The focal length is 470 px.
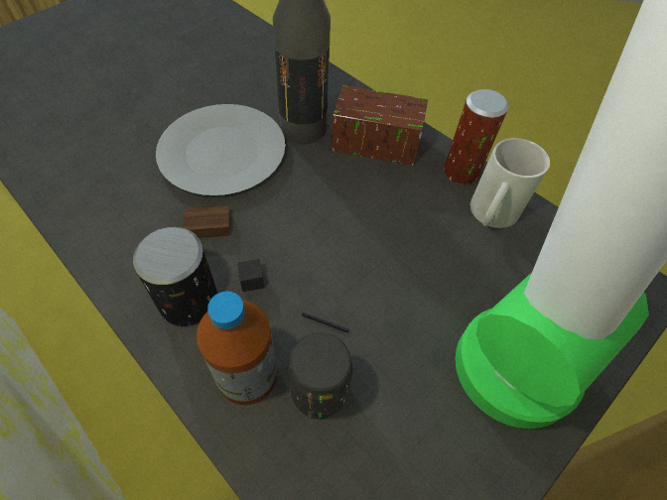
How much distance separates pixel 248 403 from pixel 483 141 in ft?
1.46

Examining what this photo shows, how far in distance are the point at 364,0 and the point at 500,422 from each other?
8.125ft

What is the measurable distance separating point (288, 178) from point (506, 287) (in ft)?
1.11

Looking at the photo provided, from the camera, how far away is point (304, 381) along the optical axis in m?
0.44

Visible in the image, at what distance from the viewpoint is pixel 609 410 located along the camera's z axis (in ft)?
4.41

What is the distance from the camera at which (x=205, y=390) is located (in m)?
0.53

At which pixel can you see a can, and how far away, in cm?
[176,275], 48.0 cm

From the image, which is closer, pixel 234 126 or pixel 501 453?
pixel 501 453

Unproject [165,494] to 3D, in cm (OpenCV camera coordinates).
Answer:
(-42.2, 61.4, 116.6)

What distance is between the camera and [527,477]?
0.49 m

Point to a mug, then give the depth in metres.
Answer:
[508, 183], 0.602 metres

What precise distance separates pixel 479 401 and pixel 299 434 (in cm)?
19.6

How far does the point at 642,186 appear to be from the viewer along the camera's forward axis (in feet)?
0.93

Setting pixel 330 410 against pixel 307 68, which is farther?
pixel 307 68

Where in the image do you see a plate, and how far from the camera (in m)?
[220, 149], 0.731 m

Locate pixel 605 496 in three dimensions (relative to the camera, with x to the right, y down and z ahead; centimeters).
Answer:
(40.4, 36.7, 72.9)

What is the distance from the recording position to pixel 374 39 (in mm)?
2301

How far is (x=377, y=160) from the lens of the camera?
73.6cm

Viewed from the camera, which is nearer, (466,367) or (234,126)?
(466,367)

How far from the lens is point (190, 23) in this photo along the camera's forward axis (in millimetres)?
930

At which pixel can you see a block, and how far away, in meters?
(250, 275), 0.579 meters
